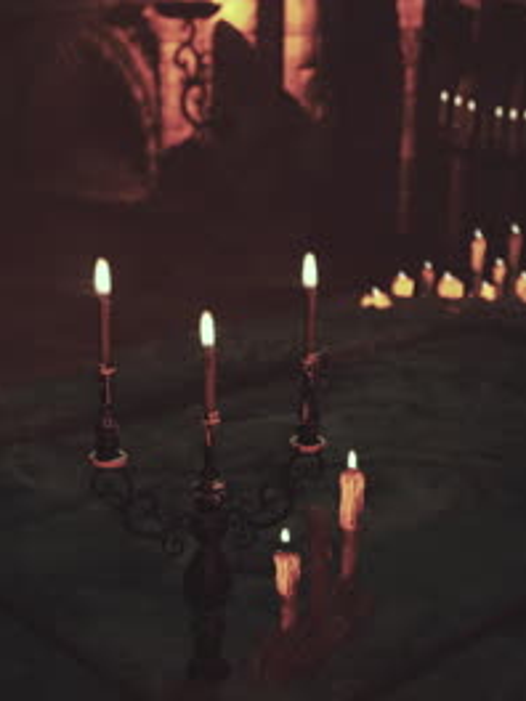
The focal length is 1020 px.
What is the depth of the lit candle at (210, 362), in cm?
227.1
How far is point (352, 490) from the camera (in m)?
2.705
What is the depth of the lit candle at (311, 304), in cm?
255.5
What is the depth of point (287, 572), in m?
2.711
